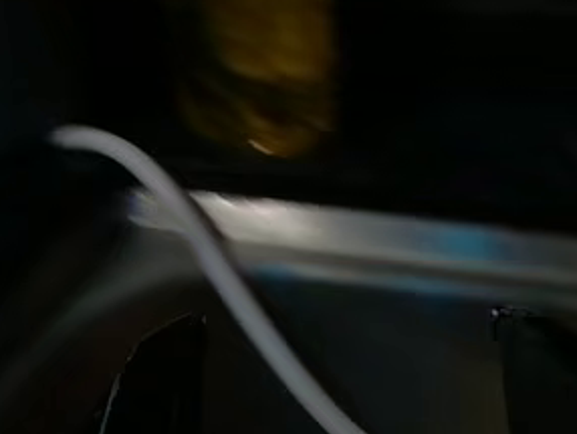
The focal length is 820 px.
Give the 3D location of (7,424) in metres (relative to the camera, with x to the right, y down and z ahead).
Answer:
(-0.104, 0.077, 0.302)

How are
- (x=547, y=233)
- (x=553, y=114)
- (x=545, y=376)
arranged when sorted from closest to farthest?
(x=545, y=376) < (x=547, y=233) < (x=553, y=114)

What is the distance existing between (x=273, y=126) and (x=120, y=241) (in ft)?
0.29

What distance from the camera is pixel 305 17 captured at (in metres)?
0.36

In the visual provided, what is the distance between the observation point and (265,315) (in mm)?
360

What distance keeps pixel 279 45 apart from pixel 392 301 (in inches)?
4.93

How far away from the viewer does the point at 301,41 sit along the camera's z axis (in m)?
0.37

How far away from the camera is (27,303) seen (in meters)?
0.33

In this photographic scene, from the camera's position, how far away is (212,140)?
0.40 meters

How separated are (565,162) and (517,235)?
0.04m

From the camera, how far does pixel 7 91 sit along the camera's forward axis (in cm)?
37.3

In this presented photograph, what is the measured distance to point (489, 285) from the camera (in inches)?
13.15

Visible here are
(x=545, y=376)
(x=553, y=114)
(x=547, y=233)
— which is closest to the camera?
(x=545, y=376)

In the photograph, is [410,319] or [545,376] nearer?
[545,376]

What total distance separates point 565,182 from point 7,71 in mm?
250

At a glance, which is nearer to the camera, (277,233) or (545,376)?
(545,376)

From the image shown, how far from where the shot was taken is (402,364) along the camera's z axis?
0.36m

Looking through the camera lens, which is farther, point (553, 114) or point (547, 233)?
point (553, 114)

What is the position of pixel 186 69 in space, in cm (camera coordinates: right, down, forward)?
(-5.0, -7.2, 40.0)

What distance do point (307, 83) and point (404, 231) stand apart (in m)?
0.08

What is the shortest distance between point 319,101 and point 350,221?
6.1 cm

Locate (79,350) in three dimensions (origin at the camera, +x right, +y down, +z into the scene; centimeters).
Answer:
(-8.6, 5.4, 33.5)

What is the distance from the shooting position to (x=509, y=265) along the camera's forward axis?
0.33 metres
